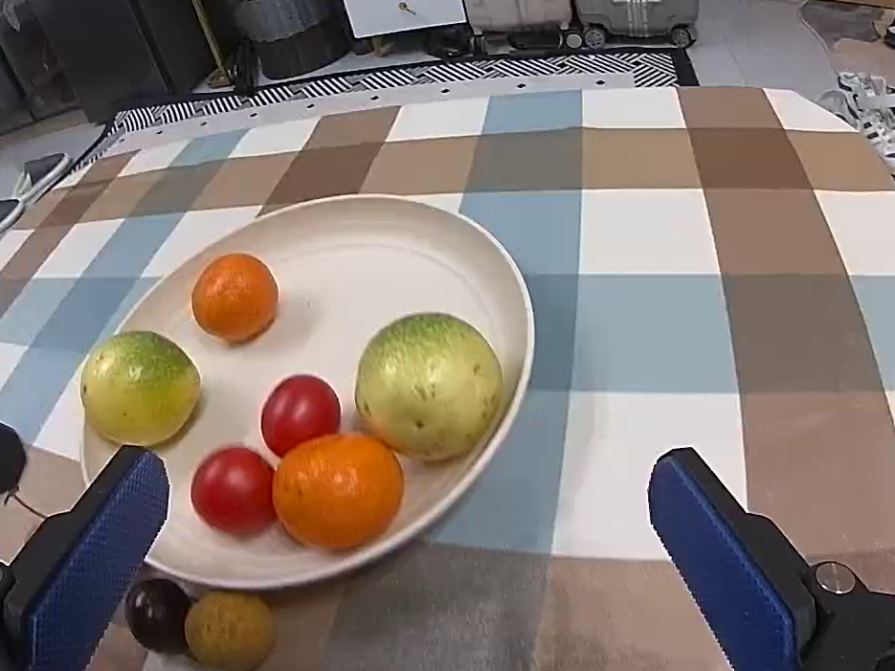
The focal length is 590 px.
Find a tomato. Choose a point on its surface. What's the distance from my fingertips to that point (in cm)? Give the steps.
Where the fingertips would meet: pixel (413, 452), depth ~ 12.9 cm
Tomato: pixel (298, 413), depth ~ 22.2 cm
Ahead = object depth - fingertip depth = 22.2 - 12.9 = 9.3 cm
Right of the fingertips ~ -4.4 cm
Down from the fingertips ~ 1.1 cm
Total distance = sqrt(ahead**2 + right**2 + down**2) = sqrt(9.3**2 + (-4.4)**2 + 1.1**2) = 10.3 cm
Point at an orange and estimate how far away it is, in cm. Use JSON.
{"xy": [335, 486], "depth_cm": 18.6}
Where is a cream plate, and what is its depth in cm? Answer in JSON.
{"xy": [351, 261], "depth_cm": 32.1}
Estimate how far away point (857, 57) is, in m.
1.478
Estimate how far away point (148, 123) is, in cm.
219.6
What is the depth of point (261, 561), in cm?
20.5
